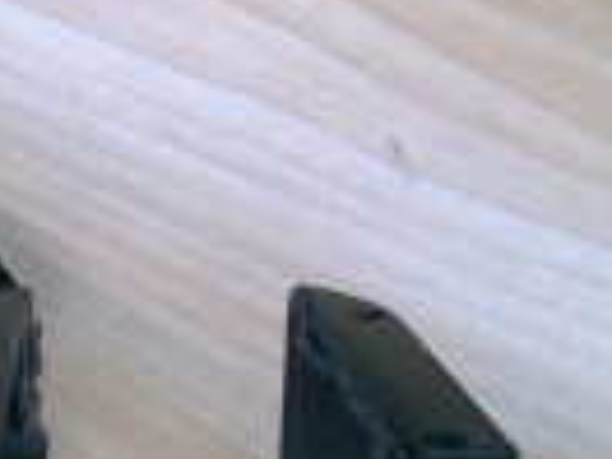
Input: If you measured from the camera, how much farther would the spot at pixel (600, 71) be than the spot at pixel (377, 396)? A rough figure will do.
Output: About 13 cm further away.
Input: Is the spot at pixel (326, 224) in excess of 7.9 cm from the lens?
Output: Yep.
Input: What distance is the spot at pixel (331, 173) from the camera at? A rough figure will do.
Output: That's 19 cm.
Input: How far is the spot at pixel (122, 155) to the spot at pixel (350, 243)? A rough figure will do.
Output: It comes to 5 cm.
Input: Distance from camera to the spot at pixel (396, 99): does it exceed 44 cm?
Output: Nope.
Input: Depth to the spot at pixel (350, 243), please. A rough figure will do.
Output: Maybe 19 cm.
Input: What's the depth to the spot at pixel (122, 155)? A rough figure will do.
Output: Close to 19 cm.
